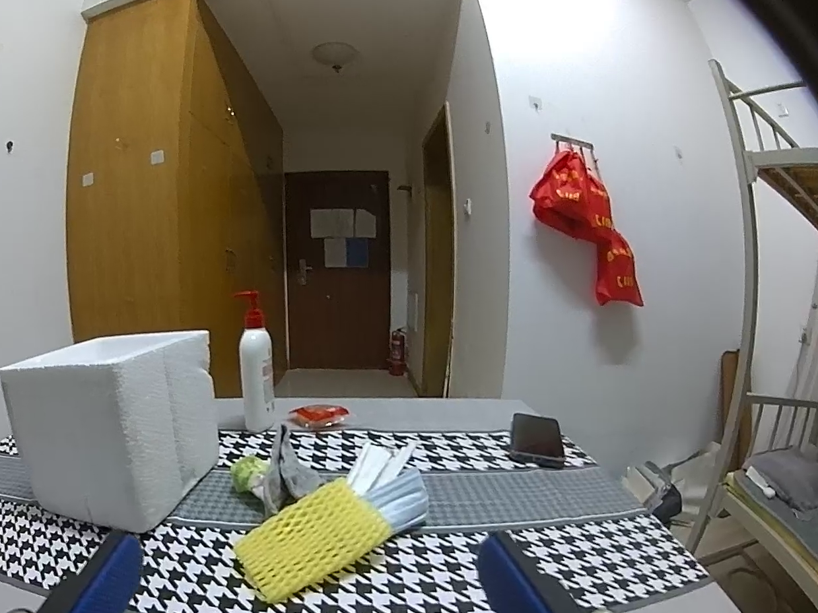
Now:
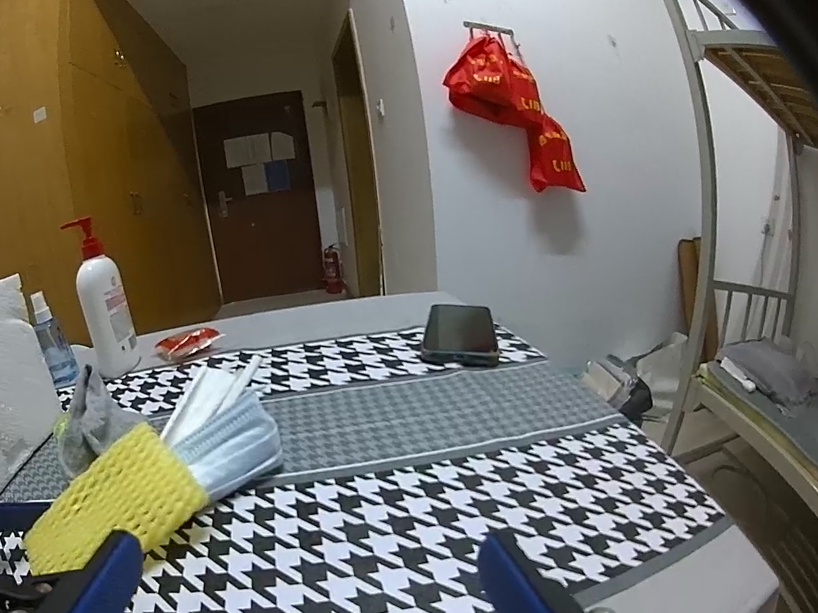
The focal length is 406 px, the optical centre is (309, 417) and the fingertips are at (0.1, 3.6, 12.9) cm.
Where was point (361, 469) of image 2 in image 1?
[478, 529]
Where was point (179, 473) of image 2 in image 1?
[374, 515]
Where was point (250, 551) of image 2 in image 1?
[416, 571]
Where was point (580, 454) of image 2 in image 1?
[615, 532]
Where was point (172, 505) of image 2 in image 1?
[371, 534]
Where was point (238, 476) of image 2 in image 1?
[402, 524]
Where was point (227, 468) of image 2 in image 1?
[397, 517]
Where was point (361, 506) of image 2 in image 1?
[481, 551]
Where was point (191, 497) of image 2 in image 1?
[383, 532]
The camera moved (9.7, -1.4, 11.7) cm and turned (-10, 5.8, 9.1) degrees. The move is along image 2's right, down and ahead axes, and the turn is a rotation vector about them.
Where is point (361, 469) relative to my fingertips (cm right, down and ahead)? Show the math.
Same point in image 1: (478, 529)
Lens distortion: too large to triangulate
Depth ≈ 24.9 cm
Right of the camera = (x - centre x) × depth / focal length = (361 - 309) × 24.9 / 406 = 3.2 cm
Down from the camera = (y - centre y) × depth / focal length = (469 - 417) × 24.9 / 406 = 3.2 cm
From the fingertips = (right, down, depth) - fingertips = (3.2, 3.2, 24.9) - (0.1, 3.6, 12.9) = (3.1, -0.4, 12.0) cm
Between the fingers? no
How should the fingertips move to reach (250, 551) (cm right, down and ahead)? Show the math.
Same point in image 1: (416, 571)
Lens distortion: too large to triangulate
Depth ≈ 20.1 cm
Right of the camera ≈ -3.0 cm
Down from the camera ≈ 6.9 cm
From the fingertips = (right, down, depth) - fingertips = (-3.0, 6.9, 20.1) - (0.1, 3.6, 12.9) = (-3.1, 3.3, 7.2) cm
Between the fingers? no
